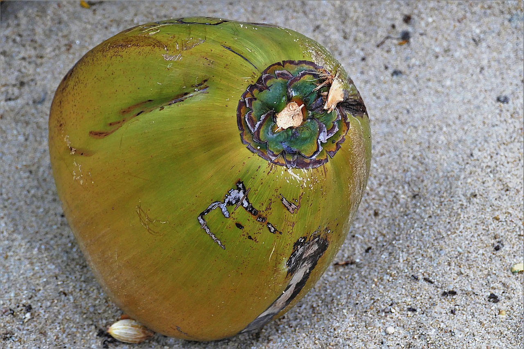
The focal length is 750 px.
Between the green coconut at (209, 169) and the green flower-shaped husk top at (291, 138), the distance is 2.2 inches.
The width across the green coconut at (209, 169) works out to 8.2 inches.
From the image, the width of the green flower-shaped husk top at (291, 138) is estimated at 2.7 inches.
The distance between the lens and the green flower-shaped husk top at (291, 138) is 18.7 inches.
